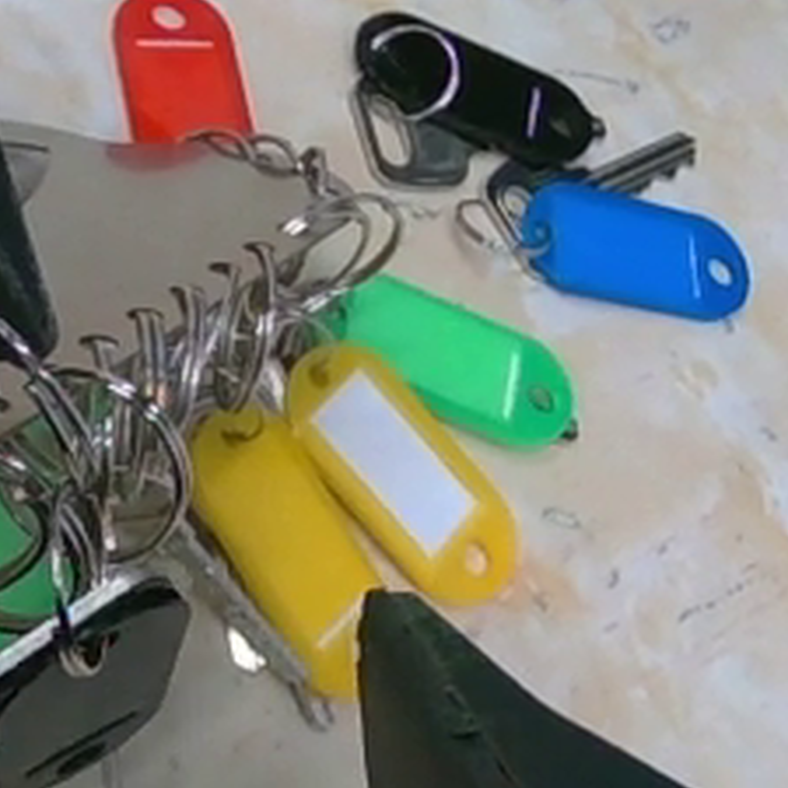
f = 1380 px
Query: nearer the camera? the green key at (481, 372) or the black key fob at (78, 684)
Result: When the green key at (481, 372) and the black key fob at (78, 684) are compared by distance to the camera, the closer is the black key fob.
Query: longest dimension the black key tag at (443, 82)
Result: At full length, the black key tag at (443, 82) measures close to 4.9 cm.
